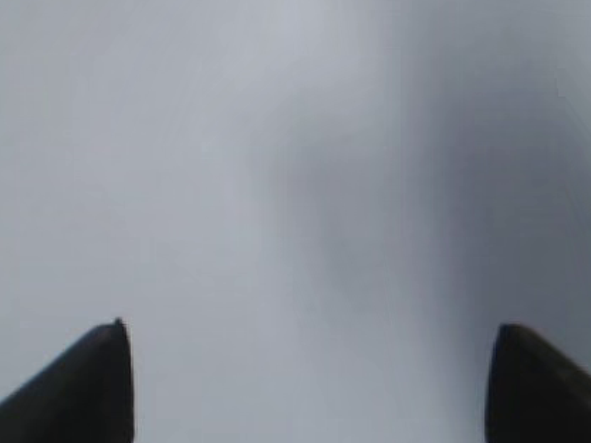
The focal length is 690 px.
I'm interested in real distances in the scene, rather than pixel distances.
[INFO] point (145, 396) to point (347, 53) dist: 0.171 m
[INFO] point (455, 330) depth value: 0.283 m
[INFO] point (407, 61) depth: 0.262 m
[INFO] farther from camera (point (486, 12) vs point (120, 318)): point (120, 318)
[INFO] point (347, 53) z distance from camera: 0.264 m
